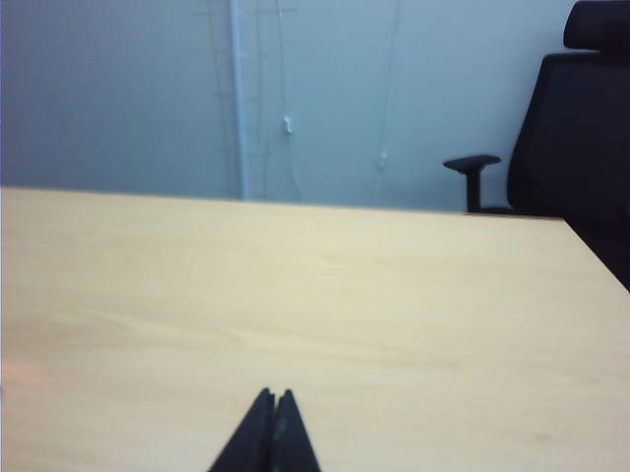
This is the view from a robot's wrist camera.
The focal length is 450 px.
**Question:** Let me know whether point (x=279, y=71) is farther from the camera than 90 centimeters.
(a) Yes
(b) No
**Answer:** a

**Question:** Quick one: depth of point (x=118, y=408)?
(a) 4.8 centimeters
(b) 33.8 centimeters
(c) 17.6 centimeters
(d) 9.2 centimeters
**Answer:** b

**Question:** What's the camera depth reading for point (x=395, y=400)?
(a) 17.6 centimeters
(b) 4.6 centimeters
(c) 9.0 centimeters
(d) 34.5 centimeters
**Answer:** d

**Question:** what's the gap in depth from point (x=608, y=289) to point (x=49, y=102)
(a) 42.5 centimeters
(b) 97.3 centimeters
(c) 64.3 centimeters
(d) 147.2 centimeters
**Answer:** d

